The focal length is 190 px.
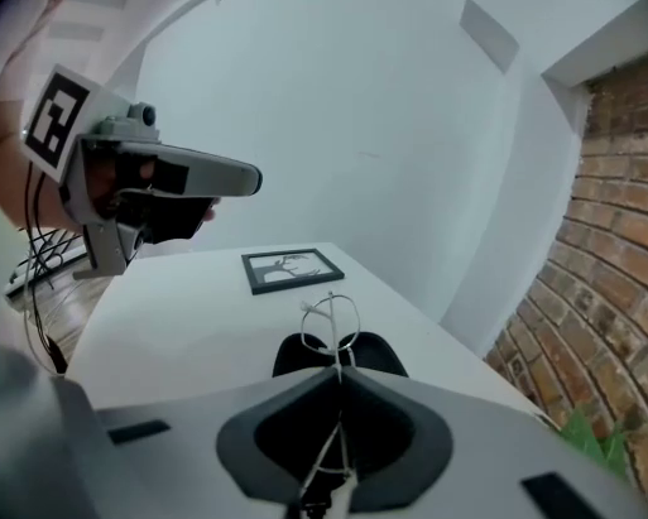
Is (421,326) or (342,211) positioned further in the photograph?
(342,211)

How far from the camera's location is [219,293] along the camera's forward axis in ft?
1.08

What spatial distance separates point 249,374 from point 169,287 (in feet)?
0.85

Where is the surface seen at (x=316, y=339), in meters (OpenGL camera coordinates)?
(-0.011, -0.102, -0.232)

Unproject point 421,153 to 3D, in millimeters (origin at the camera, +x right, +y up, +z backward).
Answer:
(302, 343, -522)

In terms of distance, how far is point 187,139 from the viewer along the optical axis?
0.86 metres

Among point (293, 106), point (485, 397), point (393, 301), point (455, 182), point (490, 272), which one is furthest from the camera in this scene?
point (293, 106)

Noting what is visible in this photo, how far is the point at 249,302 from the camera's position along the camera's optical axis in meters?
0.32

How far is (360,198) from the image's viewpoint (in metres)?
0.65

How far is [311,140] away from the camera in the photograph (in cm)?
64.5

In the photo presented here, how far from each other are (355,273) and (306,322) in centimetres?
21.1

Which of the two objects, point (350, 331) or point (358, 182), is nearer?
point (350, 331)

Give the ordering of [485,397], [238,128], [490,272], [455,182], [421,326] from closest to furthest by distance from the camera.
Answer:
[485,397], [421,326], [490,272], [455,182], [238,128]

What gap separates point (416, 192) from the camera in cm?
56.6

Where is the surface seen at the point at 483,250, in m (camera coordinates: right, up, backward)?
(0.424, 0.030, -0.413)

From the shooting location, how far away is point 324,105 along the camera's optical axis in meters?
0.58

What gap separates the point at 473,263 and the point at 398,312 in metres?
0.29

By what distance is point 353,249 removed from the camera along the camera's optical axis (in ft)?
2.35

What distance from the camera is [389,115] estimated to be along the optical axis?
51.9cm

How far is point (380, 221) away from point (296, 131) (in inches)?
18.28

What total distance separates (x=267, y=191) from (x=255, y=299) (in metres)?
0.59

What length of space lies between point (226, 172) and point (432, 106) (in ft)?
2.20

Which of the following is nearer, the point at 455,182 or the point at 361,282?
the point at 361,282
